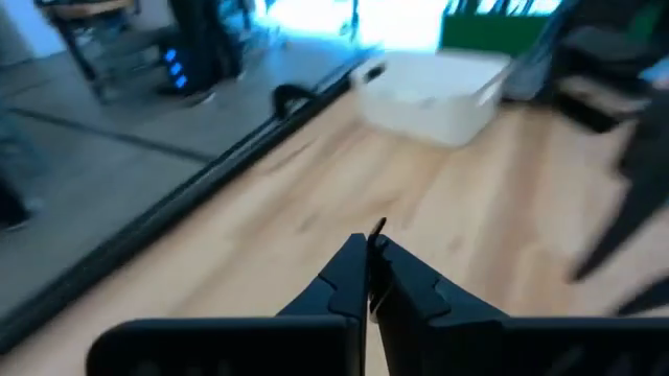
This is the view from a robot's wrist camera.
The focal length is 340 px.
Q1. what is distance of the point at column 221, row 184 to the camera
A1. Around 0.455 metres.

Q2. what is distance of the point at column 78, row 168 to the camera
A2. Around 2.370 metres.

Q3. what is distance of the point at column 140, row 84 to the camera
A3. Around 3.322 metres.

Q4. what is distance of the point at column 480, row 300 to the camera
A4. Around 0.065 metres.

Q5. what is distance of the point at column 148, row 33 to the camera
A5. Around 2.973 metres.

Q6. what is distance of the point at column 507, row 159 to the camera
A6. Around 0.430 metres.

